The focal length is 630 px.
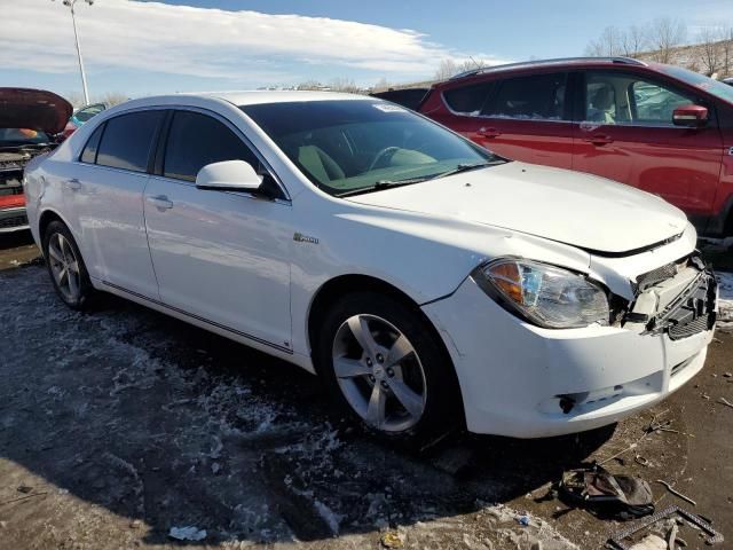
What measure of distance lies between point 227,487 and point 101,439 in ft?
2.79

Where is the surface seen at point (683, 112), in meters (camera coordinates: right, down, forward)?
(2.58, -1.32, 5.13)

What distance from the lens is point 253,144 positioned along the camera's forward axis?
3.34 m

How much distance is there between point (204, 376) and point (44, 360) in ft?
3.86

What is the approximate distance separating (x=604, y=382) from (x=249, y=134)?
216cm

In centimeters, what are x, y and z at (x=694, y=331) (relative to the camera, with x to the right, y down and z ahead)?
(141, 24, 270)

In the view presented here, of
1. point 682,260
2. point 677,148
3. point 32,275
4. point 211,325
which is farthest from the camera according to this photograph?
point 32,275

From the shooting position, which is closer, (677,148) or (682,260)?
(682,260)

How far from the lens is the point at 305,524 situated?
8.18 ft

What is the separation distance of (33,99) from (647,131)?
6.51 meters

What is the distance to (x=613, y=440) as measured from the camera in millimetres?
2961

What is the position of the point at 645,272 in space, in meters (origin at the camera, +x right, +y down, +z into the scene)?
(1.11, -0.01, 2.51)

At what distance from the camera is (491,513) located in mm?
2500

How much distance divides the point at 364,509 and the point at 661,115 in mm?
4533

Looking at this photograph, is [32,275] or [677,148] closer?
[677,148]

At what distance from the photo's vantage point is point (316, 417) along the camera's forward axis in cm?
327

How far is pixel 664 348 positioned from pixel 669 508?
62cm

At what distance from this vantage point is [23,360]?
4.13 meters

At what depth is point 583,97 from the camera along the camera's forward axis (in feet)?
19.1

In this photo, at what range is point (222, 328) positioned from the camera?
3.55 metres

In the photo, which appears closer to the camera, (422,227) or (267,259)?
(422,227)

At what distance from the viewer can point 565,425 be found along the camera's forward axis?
7.95ft

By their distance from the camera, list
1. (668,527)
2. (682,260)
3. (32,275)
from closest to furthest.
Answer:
(668,527) < (682,260) < (32,275)
